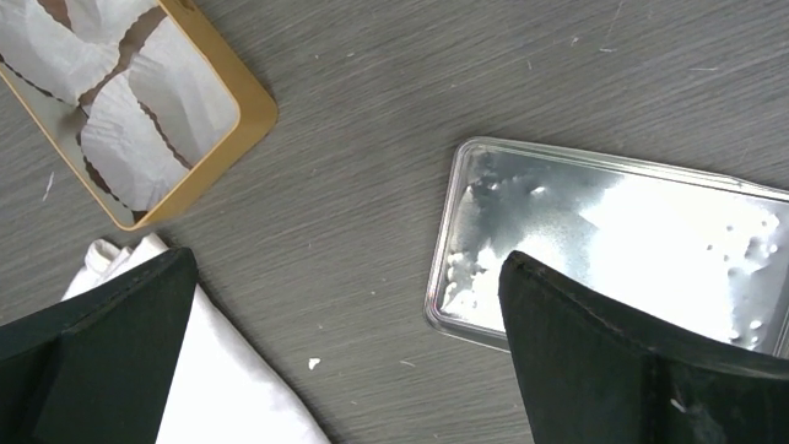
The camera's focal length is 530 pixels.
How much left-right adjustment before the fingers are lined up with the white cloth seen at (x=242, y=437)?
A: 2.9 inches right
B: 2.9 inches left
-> B
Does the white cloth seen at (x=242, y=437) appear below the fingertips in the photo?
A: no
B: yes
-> B
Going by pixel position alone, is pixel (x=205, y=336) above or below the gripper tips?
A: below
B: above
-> A
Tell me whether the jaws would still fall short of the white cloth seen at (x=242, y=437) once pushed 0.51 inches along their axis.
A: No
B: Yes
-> B
